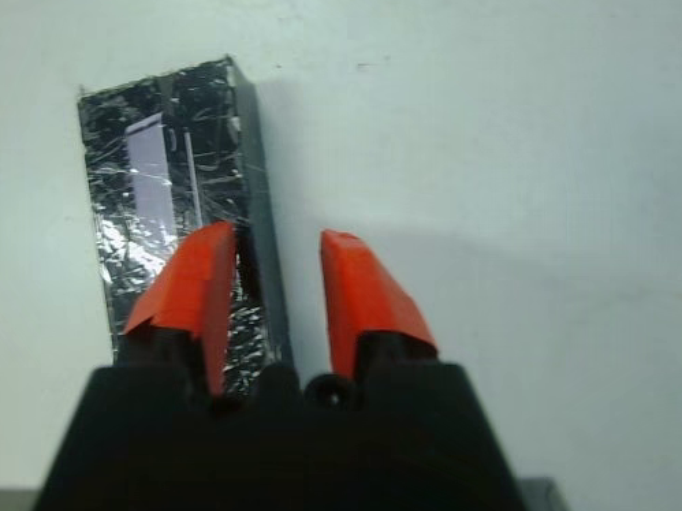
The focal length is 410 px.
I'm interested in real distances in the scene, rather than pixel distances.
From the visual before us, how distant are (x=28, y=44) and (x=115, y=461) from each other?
21.6 centimetres

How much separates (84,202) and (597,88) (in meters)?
0.208

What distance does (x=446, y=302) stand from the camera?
0.537 feet

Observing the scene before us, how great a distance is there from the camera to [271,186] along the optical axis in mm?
164

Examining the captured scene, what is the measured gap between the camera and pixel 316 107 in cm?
16.4

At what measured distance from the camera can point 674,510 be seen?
163 mm

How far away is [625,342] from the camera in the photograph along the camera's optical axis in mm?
163

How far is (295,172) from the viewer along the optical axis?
164 millimetres

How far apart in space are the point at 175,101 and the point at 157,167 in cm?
2.4

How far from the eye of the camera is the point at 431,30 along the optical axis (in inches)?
6.42

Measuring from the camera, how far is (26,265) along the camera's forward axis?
17.4cm

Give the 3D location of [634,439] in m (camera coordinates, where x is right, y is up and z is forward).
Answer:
(0.106, -0.067, 0.163)

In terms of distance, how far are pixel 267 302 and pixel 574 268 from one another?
4.39 inches

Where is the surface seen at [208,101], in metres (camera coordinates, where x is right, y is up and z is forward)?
(-0.046, 0.053, 0.139)

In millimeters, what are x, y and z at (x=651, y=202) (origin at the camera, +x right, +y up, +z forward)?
(108, 18, 163)

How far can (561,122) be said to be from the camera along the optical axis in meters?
0.163

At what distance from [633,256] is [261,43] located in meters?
0.159

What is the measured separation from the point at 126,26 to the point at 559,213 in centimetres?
19.1
